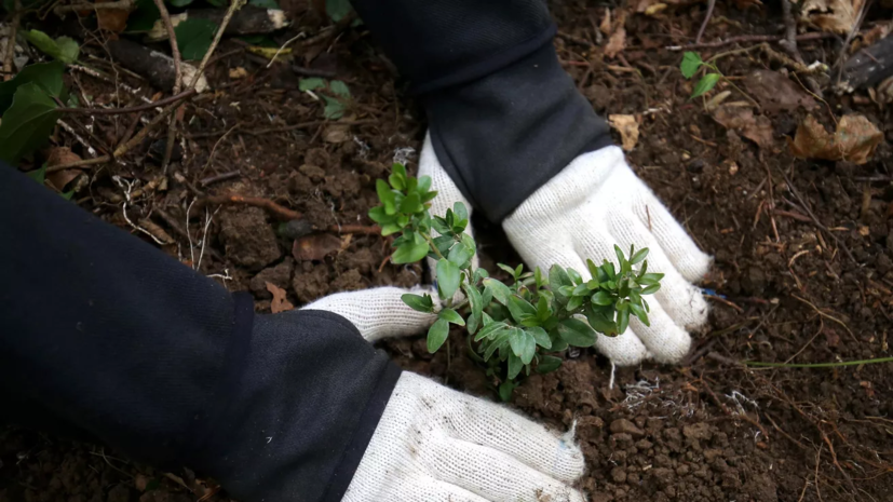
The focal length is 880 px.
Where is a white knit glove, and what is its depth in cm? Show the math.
Pixel: (594, 234)
Opposite edges: (425, 139), (706, 316)
Size in pixels = sqrt((706 - 425)^2 + (316 - 139)^2) = 332 px
Physical size ≈ 18.4 cm
Depth = focal length * physical size / size in pixels = 880 * 18.4 / 332 = 48.8 cm
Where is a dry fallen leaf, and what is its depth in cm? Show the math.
Pixel: (838, 143)
Opposite edges: (787, 141), (882, 138)
Size in pixels = sqrt((882 - 787)^2 + (141 - 138)^2) = 95 px
Physical size ≈ 5.5 cm
Depth = focal length * physical size / size in pixels = 880 * 5.5 / 95 = 50.9 cm
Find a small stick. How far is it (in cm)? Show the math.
Pixel: (751, 40)
Opposite edges: (666, 46), (833, 34)
Size in pixels = sqrt((833 - 666)^2 + (46 - 34)^2) = 167 px
Physical size ≈ 10.4 cm
Depth = focal length * physical size / size in pixels = 880 * 10.4 / 167 = 54.8 cm
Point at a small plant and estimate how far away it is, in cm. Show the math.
Pixel: (516, 302)
Opposite edges: (369, 216), (646, 324)
Size in pixels = sqrt((646 - 369)^2 + (324 - 216)^2) = 297 px
Physical size ≈ 13.3 cm
Depth = focal length * physical size / size in pixels = 880 * 13.3 / 297 = 39.4 cm
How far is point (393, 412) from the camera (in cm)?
44.2
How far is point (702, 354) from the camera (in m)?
0.490
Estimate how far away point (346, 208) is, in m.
0.498
